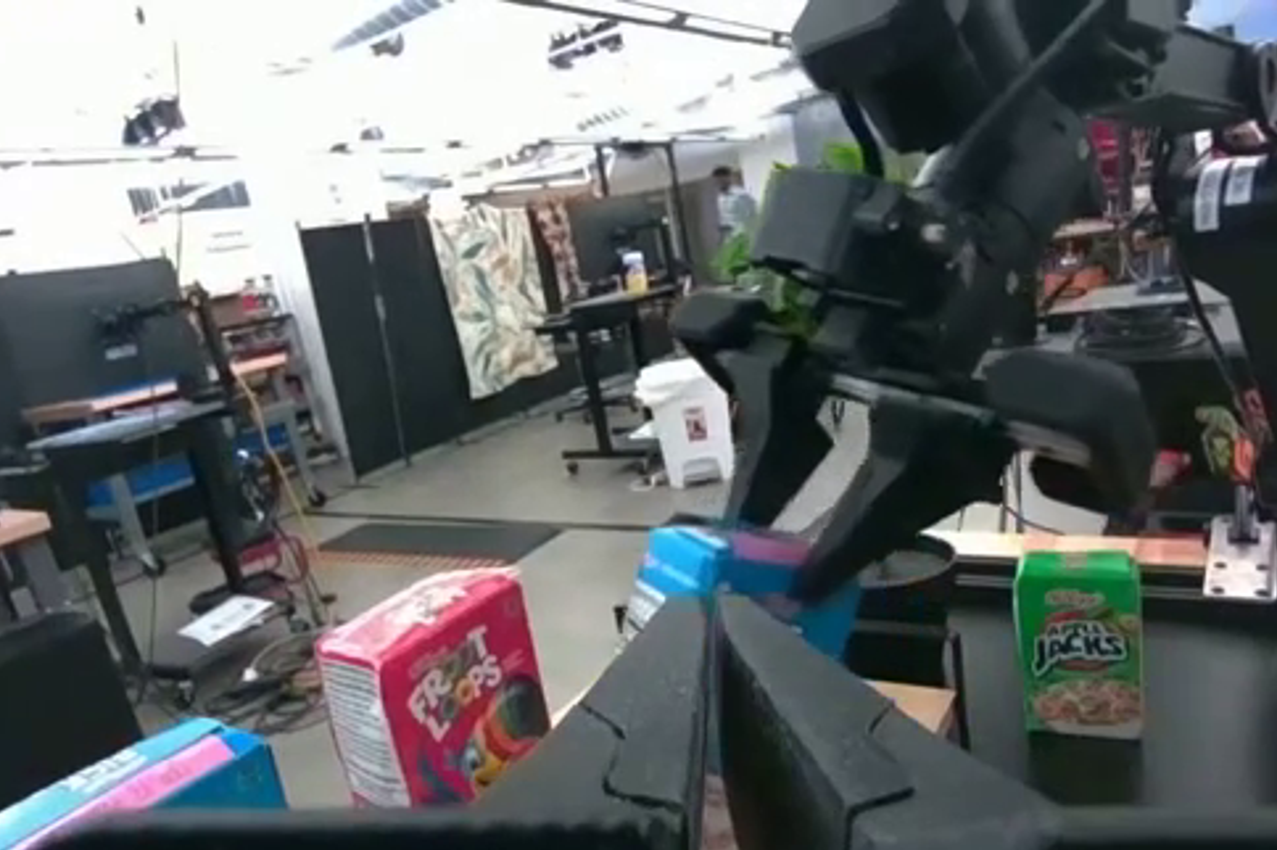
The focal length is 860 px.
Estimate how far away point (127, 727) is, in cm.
219.9
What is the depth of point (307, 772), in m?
2.312
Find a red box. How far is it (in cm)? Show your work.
Position in the image: (431, 671)
Edge pixels: (331, 713), (535, 670)
Apparent size = sqrt((535 - 331)^2 + (713 - 670)^2) = 208 px
Actual size: about 7.9 cm
Distance from the camera = focal length * actual size / apparent size = 860 * 7.9 / 208 = 32.7 cm
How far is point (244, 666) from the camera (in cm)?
301.5
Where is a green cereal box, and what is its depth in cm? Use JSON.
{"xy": [1077, 584], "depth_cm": 56.7}
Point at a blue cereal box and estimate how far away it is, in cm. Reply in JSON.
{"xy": [204, 766], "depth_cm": 23.5}
